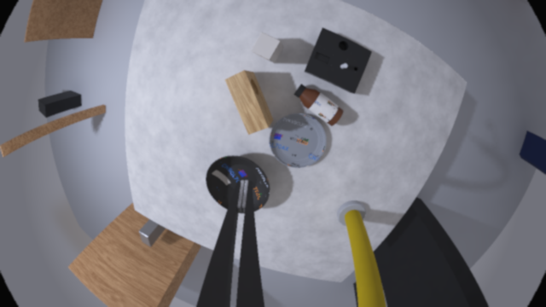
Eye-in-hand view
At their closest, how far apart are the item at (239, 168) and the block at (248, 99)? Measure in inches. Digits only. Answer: 2.8
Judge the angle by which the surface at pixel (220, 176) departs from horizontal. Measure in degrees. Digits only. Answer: 35
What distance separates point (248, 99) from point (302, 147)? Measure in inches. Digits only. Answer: 7.2
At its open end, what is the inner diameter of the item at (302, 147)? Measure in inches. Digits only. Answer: 5.3
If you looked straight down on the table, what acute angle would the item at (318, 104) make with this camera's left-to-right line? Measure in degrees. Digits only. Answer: 33
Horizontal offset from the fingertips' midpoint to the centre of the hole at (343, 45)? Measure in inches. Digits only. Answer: 7.7
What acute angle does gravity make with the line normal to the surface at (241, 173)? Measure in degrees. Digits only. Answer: 0
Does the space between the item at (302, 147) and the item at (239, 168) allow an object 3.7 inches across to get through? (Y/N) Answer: N.
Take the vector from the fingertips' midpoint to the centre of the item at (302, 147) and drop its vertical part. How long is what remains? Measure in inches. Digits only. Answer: 3.4
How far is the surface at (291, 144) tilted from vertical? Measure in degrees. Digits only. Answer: 90
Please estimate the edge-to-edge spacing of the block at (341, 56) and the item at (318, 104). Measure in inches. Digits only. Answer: 1.1
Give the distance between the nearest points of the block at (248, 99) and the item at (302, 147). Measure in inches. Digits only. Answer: 0.3
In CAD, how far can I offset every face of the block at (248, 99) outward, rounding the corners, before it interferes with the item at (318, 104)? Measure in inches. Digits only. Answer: 2.7
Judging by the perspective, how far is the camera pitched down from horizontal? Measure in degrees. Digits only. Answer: 67
